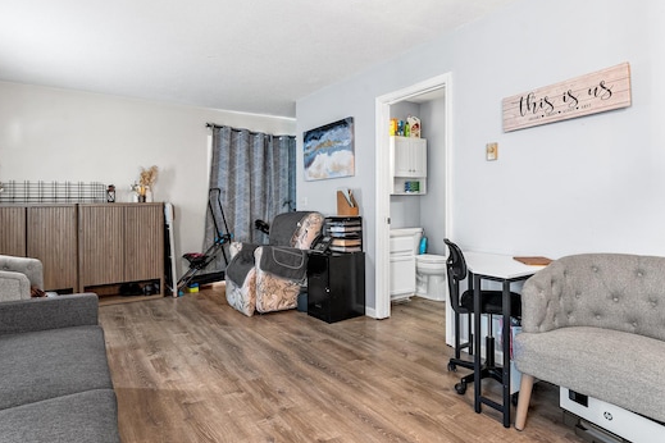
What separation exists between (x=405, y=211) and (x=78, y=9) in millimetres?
3826

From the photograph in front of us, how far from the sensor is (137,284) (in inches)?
193

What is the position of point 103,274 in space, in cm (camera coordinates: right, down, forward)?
(-258, 60, 439)

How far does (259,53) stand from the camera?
11.6 feet

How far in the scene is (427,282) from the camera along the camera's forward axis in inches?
192

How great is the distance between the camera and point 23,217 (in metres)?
3.96

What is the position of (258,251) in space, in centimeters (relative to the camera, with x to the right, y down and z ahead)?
(-76, 31, 407)

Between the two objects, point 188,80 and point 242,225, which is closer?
point 188,80

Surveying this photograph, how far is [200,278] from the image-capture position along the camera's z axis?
5289 millimetres

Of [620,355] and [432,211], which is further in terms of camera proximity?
[432,211]

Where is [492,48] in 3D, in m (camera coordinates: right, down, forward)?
(1.14, -1.24, 2.93)

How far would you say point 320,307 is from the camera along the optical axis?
156 inches

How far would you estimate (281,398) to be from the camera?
2337 millimetres

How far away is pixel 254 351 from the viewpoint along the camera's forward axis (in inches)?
121

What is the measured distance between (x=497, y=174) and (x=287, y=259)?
7.02 ft

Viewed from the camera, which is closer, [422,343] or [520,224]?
[520,224]

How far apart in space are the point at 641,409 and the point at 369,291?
261cm

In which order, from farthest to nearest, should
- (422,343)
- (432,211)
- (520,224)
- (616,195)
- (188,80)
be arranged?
(432,211)
(188,80)
(422,343)
(520,224)
(616,195)

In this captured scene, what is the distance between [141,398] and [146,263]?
2.67 meters

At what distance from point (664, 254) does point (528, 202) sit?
2.50 feet

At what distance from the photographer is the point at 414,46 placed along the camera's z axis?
11.4 ft

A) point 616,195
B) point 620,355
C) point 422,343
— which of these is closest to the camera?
point 620,355

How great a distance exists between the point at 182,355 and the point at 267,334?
2.46ft
